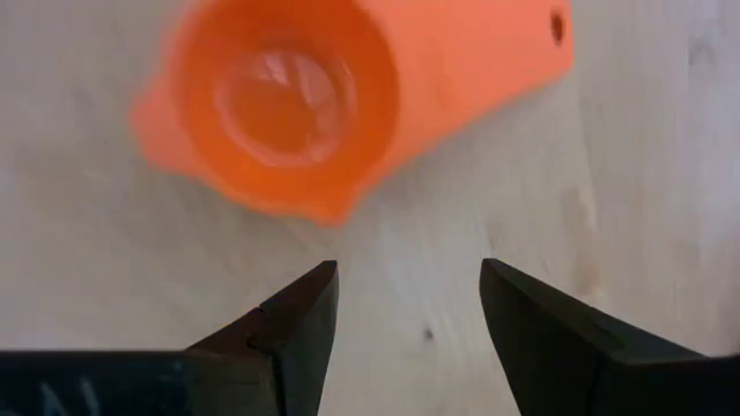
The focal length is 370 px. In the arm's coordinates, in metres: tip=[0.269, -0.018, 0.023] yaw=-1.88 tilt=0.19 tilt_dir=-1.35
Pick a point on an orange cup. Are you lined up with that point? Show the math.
Orange cup: pixel (308, 98)
Where the gripper would land: (386, 237)
Gap right in the image ≈ -0.026 m
Gap up in the image ≈ 0.049 m
Image right, in the arm's axes = (cos(yaw), sin(yaw)) = (cos(-1.88), sin(-1.88)) = (-0.304, -0.953)
Image up, in the arm's axes = (-sin(yaw), cos(yaw)) = (0.953, -0.304)
Move = gap right · image right + gap up · image up = -0.026 · (-0.304, -0.953) + 0.049 · (0.953, -0.304) = (0.055, 0.010) m
Target = tip + move = (0.269, -0.018) + (0.055, 0.010) = (0.324, -0.008) m
Length of the move = √(0.055² + 0.010²) = 0.056 m
Lined up (within 0.02 m)? 0.056 ≥ 0.02, so no
